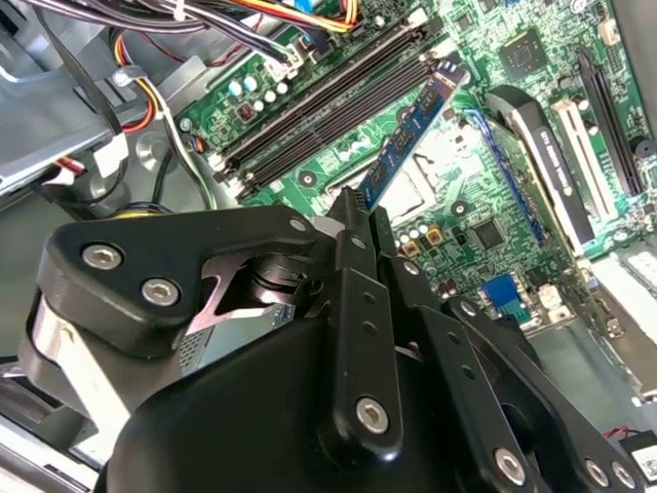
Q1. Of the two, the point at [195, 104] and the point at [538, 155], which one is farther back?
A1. That would be the point at [195, 104].

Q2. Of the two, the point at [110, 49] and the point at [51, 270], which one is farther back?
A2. That would be the point at [110, 49].

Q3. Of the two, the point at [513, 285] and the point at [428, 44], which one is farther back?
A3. That would be the point at [513, 285].

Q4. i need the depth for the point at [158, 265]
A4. Its depth is about 3.1 inches.

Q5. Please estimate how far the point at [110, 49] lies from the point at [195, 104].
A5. They're about 2.1 inches apart.

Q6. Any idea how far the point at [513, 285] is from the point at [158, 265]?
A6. About 10.9 inches apart.

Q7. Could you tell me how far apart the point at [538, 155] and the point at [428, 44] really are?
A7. approx 3.6 inches

